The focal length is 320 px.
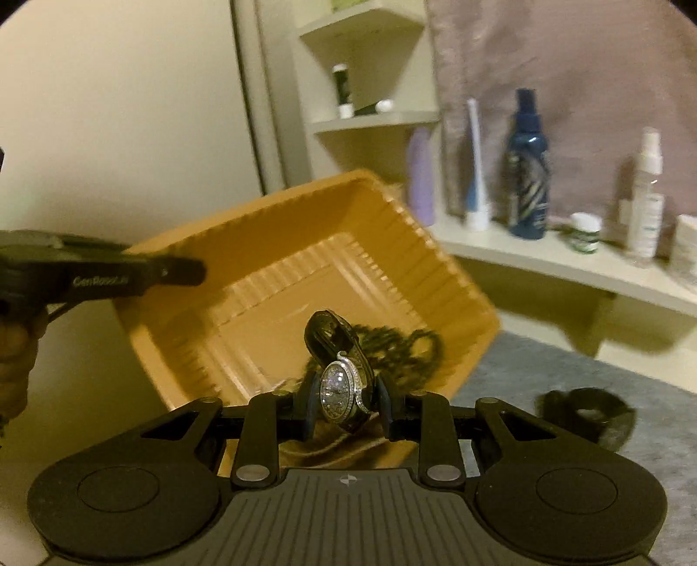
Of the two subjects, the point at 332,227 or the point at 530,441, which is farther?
the point at 332,227

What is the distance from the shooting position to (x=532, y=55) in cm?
21.9

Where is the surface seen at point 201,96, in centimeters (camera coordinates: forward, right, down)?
(38.0, -22.2, -30.2)

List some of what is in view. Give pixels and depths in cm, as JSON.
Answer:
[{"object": "wristwatch", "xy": [337, 392], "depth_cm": 12.7}, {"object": "tray", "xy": [270, 278], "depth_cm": 28.1}]

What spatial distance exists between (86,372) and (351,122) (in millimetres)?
492

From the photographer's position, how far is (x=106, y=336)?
36.8cm

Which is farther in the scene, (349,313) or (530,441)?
(349,313)

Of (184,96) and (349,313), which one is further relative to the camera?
(184,96)

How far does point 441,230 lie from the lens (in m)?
0.337

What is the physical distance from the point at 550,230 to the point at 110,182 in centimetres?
54.5

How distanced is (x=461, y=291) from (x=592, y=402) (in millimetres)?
163

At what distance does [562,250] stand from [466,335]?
12.9 cm

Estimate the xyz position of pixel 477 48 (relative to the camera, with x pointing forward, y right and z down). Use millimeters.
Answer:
(250, 136, -265)

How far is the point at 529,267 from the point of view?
10.39 inches

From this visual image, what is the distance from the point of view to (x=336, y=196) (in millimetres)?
301

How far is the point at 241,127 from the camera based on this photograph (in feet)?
1.476

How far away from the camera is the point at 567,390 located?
9.14 inches

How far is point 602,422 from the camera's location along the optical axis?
0.560ft
